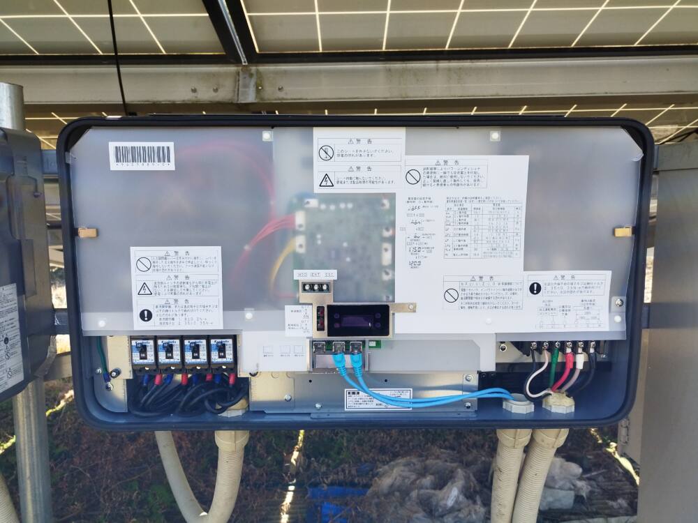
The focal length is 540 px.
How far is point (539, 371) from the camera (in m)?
0.722
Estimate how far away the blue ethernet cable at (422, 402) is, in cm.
73.4
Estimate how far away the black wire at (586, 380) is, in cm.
74.4
